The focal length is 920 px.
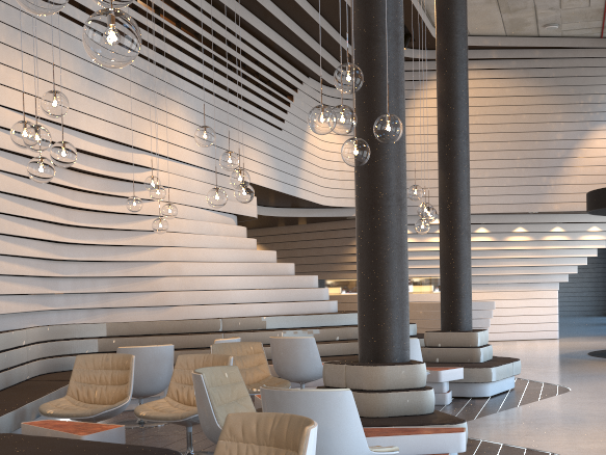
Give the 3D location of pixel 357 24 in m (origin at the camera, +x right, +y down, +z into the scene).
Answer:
(0.39, -1.42, 6.67)

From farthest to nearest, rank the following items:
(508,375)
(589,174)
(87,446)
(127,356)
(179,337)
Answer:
1. (589,174)
2. (179,337)
3. (508,375)
4. (127,356)
5. (87,446)

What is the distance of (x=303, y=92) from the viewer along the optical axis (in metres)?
17.2

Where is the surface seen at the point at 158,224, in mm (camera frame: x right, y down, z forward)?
(-1478, -17, 9527)

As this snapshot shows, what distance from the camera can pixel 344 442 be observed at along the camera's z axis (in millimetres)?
4441

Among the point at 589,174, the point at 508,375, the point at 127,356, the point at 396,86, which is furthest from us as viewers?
the point at 589,174

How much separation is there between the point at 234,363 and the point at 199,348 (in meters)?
2.70

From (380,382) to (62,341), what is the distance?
210 inches

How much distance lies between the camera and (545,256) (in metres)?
19.7

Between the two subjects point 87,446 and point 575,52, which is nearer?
point 87,446

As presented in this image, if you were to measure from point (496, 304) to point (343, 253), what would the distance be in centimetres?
353

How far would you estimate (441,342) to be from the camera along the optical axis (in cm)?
1058

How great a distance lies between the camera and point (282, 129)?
622 inches

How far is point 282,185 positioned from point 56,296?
6056 mm

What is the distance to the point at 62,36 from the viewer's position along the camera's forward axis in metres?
9.17

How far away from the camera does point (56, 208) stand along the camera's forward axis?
31.2 ft

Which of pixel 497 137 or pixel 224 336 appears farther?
pixel 497 137

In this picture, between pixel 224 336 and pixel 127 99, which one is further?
pixel 224 336

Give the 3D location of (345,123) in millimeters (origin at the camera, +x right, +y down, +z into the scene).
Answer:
(242, -582, 5251)

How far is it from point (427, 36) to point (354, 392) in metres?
12.5

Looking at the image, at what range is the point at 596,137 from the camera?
18.6m

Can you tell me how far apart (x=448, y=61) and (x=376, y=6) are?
446cm

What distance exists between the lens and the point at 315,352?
9395 mm
